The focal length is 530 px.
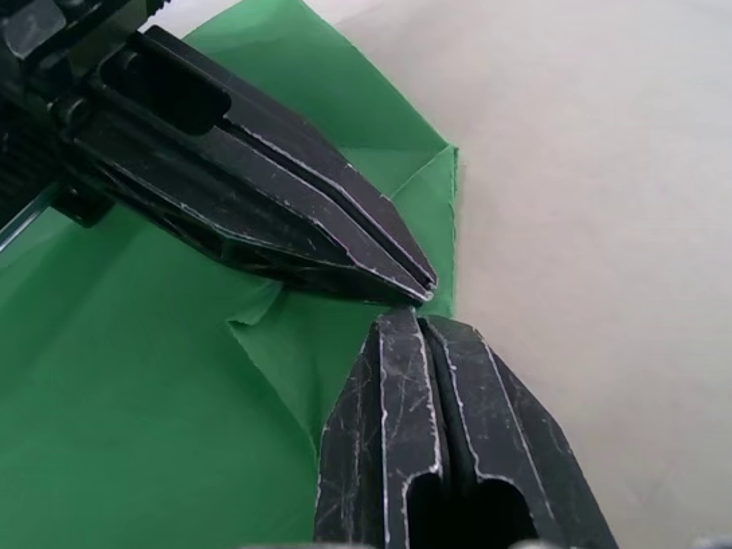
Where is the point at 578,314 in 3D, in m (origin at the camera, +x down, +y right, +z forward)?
(0.008, 0.043, 0.104)

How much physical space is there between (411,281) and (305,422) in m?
0.033

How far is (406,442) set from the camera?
61 mm

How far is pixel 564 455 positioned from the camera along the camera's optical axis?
63 millimetres

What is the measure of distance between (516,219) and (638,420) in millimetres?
50

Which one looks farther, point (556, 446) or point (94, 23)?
point (94, 23)

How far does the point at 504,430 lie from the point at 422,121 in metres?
0.091

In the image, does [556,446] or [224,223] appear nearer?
[556,446]

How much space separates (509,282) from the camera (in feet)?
0.365

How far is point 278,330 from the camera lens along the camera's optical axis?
0.355 ft

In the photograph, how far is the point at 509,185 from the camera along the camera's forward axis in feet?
0.410

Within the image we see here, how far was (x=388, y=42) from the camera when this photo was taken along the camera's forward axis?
17.0 cm

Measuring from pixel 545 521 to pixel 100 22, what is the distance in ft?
0.346

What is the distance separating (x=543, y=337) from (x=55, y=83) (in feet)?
0.331

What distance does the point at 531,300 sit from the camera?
0.108 meters

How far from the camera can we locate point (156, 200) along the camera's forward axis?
0.322 feet

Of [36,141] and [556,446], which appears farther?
[36,141]

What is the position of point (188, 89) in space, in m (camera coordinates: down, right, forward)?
(-0.037, -0.036, 0.106)

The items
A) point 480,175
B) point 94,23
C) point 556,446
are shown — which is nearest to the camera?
point 556,446

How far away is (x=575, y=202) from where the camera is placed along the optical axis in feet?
0.390

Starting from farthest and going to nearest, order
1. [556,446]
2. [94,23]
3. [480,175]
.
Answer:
[480,175], [94,23], [556,446]

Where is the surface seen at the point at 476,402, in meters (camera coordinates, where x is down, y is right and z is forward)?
(0.016, 0.014, 0.067)

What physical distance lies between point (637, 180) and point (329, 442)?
3.75 inches
